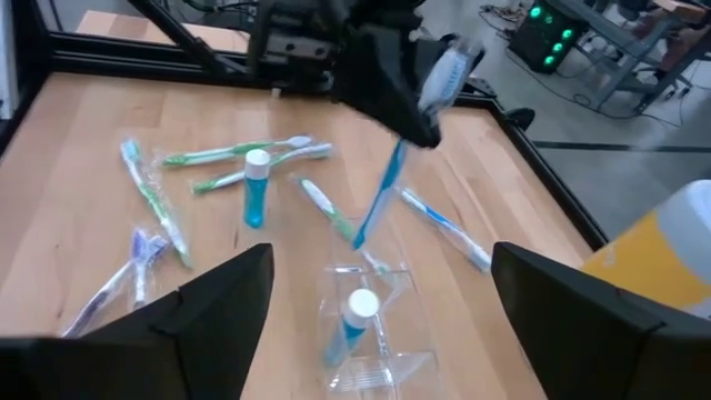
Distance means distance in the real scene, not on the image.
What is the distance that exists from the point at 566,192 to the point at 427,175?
0.23 meters

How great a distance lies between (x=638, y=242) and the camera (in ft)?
0.89

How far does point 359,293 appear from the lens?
26.7 cm

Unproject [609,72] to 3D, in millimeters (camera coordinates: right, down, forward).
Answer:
(2337, -1141, 3270)

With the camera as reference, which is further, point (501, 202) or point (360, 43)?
point (501, 202)

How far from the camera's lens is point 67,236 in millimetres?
337

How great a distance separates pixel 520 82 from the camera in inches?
120.82

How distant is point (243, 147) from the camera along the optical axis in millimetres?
453

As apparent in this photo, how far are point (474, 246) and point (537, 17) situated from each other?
3.64 metres

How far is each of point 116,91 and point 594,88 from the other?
396.7 centimetres

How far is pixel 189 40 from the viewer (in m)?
0.50

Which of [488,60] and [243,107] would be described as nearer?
[243,107]

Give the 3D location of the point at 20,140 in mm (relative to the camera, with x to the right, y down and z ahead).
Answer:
(-370, -63, 397)

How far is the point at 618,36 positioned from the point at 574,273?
3.66m

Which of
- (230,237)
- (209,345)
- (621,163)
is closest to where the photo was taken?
(209,345)

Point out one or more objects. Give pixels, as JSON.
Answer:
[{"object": "wrapped blue toothbrush", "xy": [383, 189]}, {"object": "clear container", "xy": [367, 333]}]

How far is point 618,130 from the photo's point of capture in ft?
9.61

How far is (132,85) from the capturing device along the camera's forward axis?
19.79 inches
